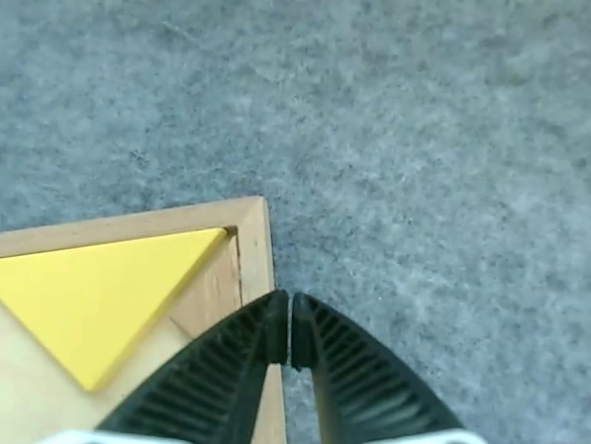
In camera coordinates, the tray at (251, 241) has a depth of 15.3 centimetres.
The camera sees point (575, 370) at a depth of 13.4 centimetres.
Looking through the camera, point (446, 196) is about 15.2 centimetres away.
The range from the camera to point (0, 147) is 19.0 centimetres.
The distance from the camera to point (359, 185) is 15.8 centimetres.
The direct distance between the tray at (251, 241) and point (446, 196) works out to 6.7 centimetres.
